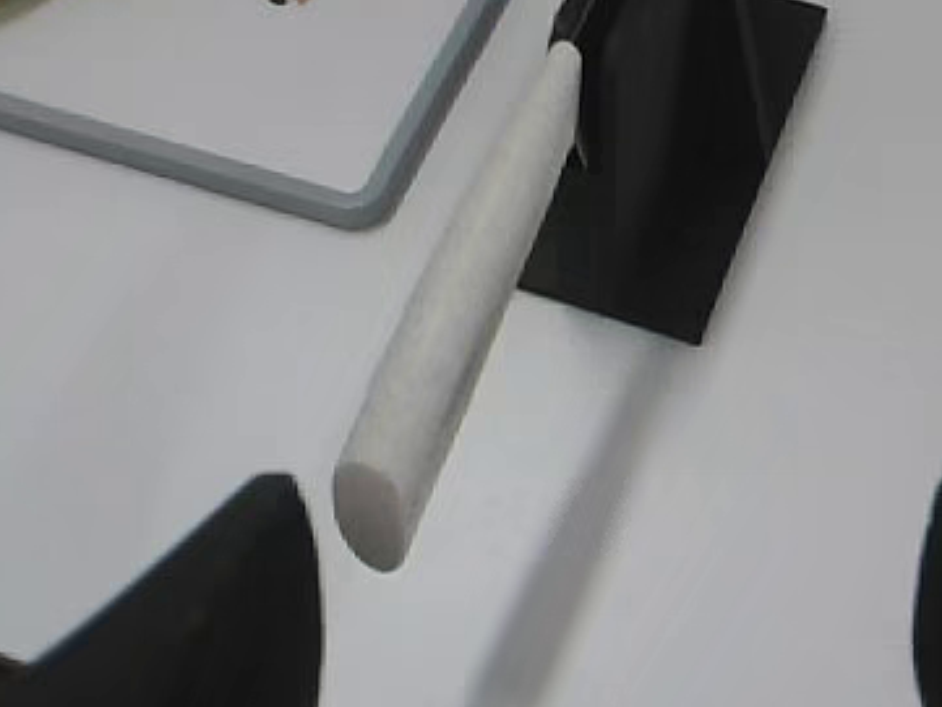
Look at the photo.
Query: how wide would u say the knife handle at (x=431, y=363) is
[centimetres]
Result: 1.8 cm
Query: What is the longest measurement of the knife handle at (x=431, y=363) (centimetres)?
Result: 12.5 cm
Query: Can you estimate how far the black stand at (x=698, y=58) is from the knife handle at (x=431, y=363) (centimetres)?
Result: 17.7 cm
Query: Compare the depth of the knife handle at (x=431, y=363) and the black stand at (x=698, y=58). Which is farther?
Result: the black stand
